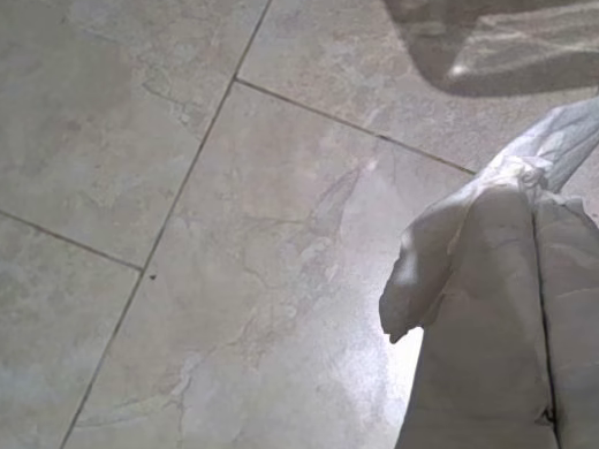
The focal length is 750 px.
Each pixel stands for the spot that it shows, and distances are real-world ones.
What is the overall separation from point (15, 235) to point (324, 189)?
0.901 ft

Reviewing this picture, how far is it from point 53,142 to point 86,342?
18.3cm

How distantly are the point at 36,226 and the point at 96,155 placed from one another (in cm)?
8.0

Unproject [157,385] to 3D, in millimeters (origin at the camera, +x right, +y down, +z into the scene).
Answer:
(-118, 139, 681)

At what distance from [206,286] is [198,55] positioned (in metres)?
0.212

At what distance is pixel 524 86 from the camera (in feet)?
2.190

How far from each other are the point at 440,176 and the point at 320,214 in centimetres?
11.3

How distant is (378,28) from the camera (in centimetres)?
70.0

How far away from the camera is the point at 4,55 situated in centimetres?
75.5

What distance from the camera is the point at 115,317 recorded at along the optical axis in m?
0.698

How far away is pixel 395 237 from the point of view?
2.193ft

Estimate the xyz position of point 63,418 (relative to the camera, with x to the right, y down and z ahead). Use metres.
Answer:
(-0.196, 0.167, 0.691)

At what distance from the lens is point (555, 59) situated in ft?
2.188

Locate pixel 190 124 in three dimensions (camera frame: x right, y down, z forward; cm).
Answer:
(-9.3, -8.9, 71.5)

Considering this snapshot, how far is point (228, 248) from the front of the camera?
2.266 feet

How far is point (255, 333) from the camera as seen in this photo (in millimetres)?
674

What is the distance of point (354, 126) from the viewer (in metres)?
0.689

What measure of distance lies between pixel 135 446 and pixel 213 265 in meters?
0.167
